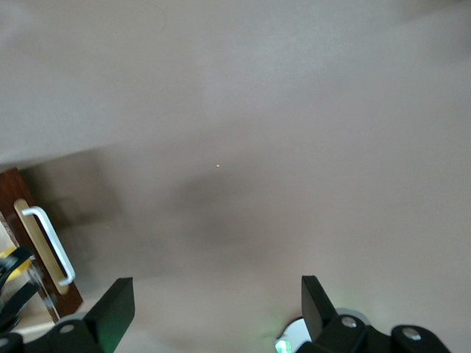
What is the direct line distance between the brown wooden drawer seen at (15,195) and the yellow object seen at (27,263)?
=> 13.5 cm
